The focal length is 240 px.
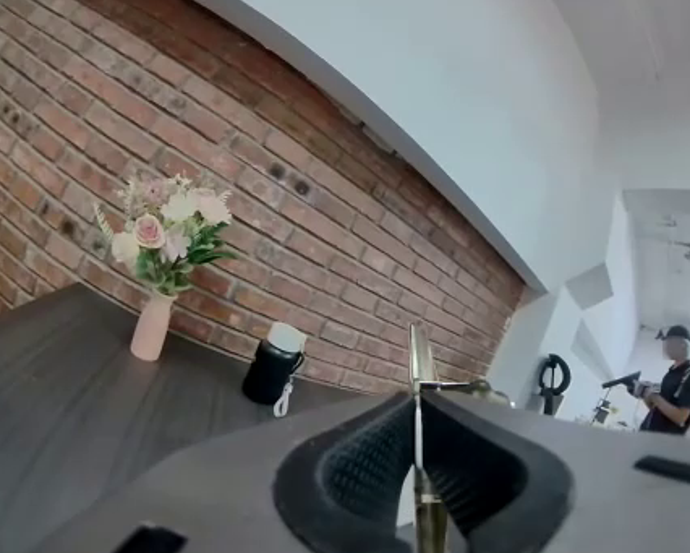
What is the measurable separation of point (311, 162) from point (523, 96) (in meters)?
0.830

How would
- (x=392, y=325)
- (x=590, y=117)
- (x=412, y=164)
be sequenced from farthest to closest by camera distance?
(x=590, y=117), (x=392, y=325), (x=412, y=164)

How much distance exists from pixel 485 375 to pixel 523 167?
928 millimetres

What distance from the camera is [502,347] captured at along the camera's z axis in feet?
3.152

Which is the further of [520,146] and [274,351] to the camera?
[520,146]

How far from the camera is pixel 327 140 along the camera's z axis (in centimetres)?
59.4

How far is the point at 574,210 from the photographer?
0.844 meters

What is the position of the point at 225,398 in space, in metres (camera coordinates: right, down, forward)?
(-0.231, 0.224, 0.437)

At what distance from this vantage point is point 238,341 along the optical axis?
1.990ft

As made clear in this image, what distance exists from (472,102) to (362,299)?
669mm

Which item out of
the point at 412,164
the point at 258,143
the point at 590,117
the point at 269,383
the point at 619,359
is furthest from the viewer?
the point at 619,359

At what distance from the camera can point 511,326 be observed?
3.183 feet

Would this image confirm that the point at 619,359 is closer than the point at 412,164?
No

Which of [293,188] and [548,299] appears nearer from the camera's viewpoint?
[293,188]

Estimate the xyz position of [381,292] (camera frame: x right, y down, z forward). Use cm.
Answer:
(10.6, 4.9, 72.0)

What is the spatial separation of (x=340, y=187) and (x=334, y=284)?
10.17 inches

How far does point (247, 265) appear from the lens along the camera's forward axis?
1.930 ft

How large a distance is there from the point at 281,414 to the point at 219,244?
1.130 feet

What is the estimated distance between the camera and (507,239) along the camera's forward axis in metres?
0.692

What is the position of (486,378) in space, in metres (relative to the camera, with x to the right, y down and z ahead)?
(0.638, 0.495, 0.967)

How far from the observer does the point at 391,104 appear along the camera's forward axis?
0.484m

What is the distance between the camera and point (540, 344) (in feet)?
2.657

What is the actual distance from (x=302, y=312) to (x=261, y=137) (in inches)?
17.39
